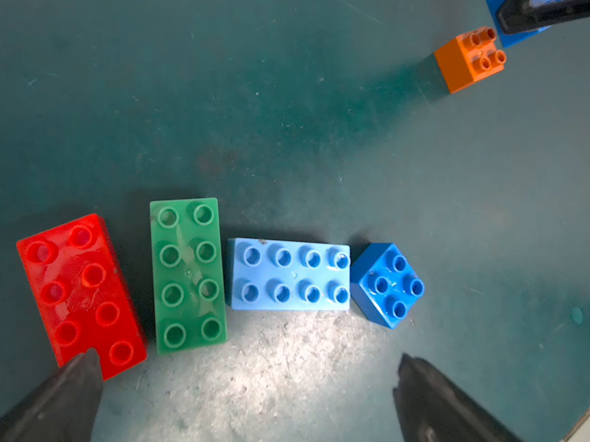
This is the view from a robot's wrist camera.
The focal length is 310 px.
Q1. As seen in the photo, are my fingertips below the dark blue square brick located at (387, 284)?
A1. Yes.

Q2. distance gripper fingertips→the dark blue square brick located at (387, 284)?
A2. 0.099 meters.

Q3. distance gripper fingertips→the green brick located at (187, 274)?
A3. 0.056 meters.

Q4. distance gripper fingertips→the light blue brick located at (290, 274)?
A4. 0.063 meters.

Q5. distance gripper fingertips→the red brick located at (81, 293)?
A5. 0.079 meters.

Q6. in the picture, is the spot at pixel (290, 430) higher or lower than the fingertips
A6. Lower.

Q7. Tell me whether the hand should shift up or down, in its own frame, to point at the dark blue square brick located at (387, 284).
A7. Down.

